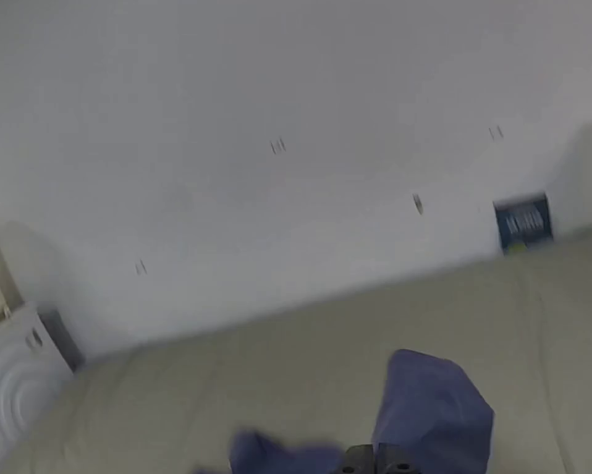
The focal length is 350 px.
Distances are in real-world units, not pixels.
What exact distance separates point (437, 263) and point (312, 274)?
0.394 m

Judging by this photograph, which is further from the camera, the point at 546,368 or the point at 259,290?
the point at 259,290

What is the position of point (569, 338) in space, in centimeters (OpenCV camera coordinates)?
(44.0, 15.2, 43.1)

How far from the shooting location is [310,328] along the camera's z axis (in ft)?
2.814

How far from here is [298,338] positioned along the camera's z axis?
82.6 centimetres

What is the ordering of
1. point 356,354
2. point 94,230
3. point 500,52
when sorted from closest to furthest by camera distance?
1. point 356,354
2. point 500,52
3. point 94,230

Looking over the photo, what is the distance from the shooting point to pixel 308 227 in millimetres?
1069

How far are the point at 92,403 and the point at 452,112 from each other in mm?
1350

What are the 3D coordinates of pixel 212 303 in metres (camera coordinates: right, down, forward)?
(-0.299, 0.224, 1.221)

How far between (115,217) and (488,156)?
1.259 metres

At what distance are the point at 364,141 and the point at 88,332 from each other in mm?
1424

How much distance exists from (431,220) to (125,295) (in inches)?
45.90

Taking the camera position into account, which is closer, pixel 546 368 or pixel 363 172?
pixel 546 368

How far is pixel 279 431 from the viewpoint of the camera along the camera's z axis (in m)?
0.518

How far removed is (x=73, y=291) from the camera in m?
1.389

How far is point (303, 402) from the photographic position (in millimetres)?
572

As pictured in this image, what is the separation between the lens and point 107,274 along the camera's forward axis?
4.292ft

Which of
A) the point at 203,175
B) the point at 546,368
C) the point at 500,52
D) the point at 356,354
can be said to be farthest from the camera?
the point at 203,175

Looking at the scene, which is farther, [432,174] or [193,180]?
[193,180]

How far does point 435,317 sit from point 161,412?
0.658m

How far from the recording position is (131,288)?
129.4 centimetres

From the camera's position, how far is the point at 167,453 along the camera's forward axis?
22.14 inches

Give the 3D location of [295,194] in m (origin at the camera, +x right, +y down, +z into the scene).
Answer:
(-0.005, -0.125, 1.053)
